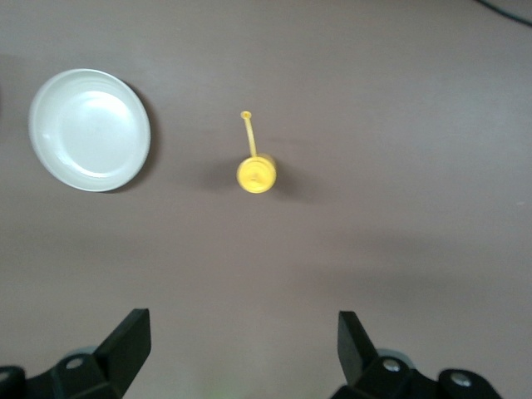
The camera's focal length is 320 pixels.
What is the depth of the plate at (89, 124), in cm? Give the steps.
Physical size ≈ 19.9 cm
Edges: (89, 69), (89, 190)
Size in pixels = 190 - 69 = 121 px
Depth = focal length * physical size / size in pixels = 320 * 19.9 / 121 = 52.6 cm
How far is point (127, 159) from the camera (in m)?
0.552
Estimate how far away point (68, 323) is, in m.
0.620
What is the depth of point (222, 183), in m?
0.560
